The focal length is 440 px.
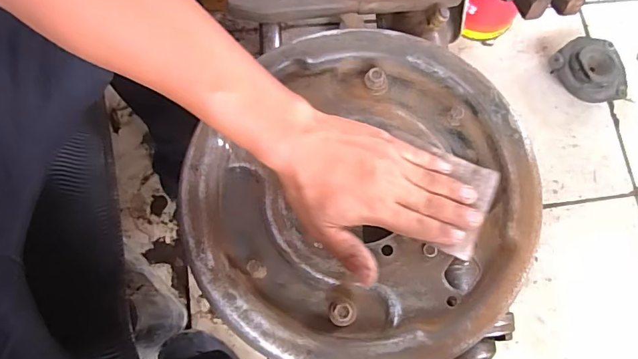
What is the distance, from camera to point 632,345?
26.28 inches

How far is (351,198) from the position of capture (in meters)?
0.326

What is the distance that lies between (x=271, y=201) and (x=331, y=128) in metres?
0.091

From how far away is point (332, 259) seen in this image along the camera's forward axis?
1.195ft

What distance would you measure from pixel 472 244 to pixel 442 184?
56 millimetres

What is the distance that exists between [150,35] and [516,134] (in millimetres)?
292

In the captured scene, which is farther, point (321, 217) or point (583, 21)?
point (583, 21)

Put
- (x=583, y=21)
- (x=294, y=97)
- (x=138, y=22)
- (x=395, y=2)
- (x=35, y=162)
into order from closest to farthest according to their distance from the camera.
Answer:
(x=138, y=22) < (x=294, y=97) < (x=35, y=162) < (x=395, y=2) < (x=583, y=21)

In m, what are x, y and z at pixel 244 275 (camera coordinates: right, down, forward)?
(-0.061, 0.080, 0.366)

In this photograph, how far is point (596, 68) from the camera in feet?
2.506

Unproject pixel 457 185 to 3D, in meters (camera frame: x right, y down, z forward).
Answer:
(0.117, 0.005, 0.360)

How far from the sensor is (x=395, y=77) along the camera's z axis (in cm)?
41.0

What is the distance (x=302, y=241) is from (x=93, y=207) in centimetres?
27.7

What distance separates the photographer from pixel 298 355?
332 mm

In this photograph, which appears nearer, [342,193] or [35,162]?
[342,193]

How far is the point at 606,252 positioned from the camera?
70.7cm

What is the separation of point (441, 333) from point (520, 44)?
687 mm

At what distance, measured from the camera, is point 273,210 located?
0.378 metres

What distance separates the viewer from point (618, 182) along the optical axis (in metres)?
0.746

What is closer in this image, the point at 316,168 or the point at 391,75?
the point at 316,168

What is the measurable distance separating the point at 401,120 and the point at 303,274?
0.531 feet

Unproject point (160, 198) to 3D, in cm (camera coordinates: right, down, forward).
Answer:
(-25.8, 3.2, 73.4)

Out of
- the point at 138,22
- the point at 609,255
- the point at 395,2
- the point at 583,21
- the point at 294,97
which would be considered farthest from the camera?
the point at 583,21
